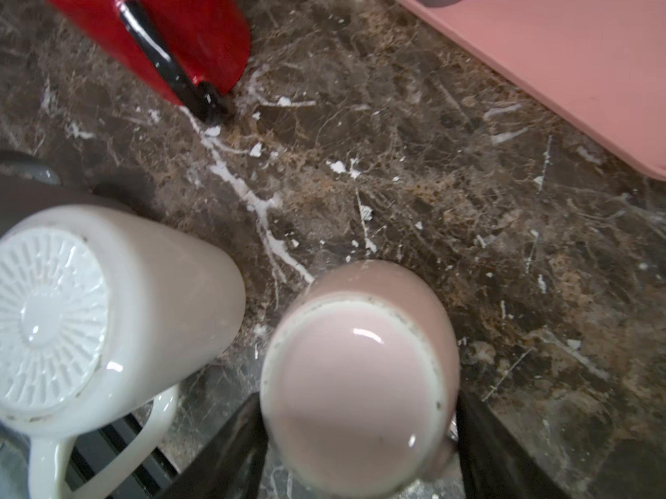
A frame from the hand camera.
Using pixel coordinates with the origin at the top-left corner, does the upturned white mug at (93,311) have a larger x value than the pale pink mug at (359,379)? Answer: No
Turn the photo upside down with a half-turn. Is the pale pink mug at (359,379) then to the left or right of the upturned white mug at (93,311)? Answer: Left
